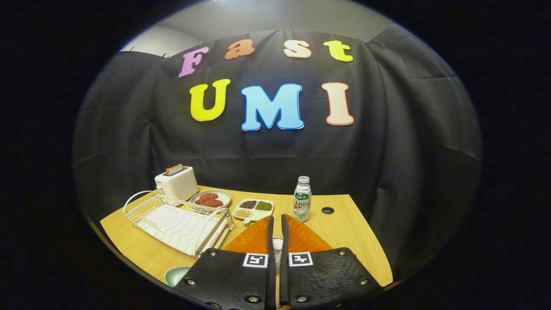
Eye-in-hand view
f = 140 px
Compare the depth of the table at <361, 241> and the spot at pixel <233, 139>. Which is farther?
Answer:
The spot at pixel <233, 139>.
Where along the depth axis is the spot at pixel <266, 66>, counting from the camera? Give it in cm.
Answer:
66.3 cm.
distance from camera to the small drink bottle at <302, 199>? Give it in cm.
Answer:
44.6 cm.
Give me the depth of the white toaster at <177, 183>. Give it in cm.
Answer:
51.6 cm.
